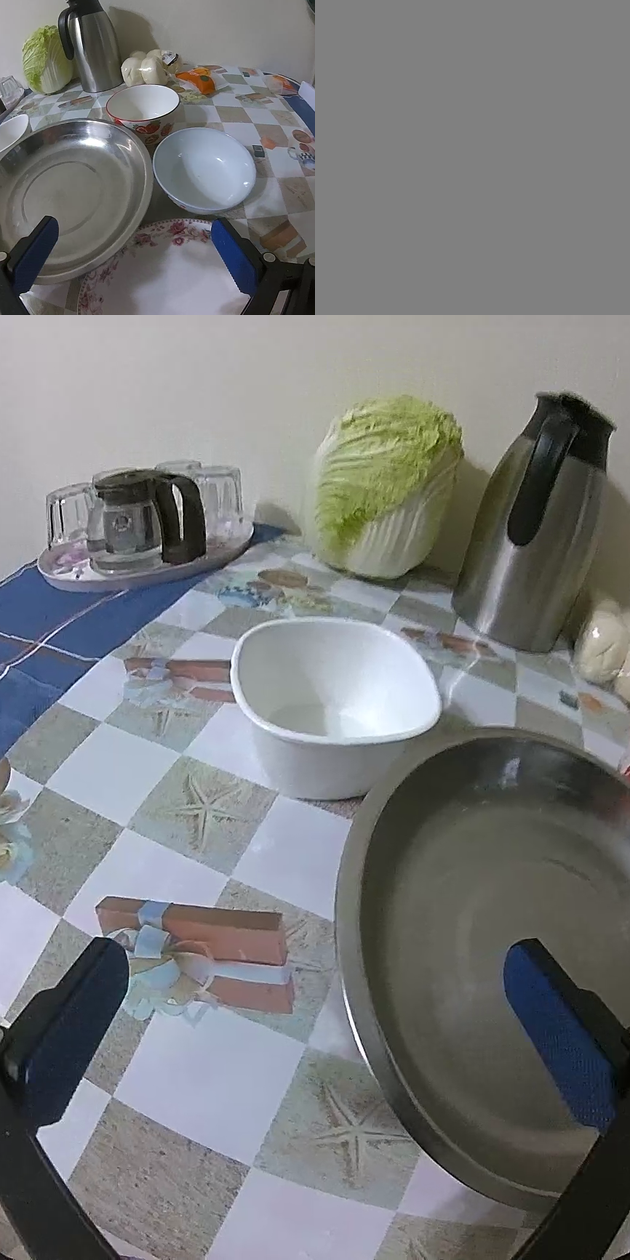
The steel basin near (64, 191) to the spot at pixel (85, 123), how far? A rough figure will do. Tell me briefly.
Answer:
10 centimeters or so.
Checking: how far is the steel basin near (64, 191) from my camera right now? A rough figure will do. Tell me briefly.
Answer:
Roughly 21 centimeters from the viewpoint.
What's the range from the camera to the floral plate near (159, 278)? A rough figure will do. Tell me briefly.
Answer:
Looks like 15 centimeters.
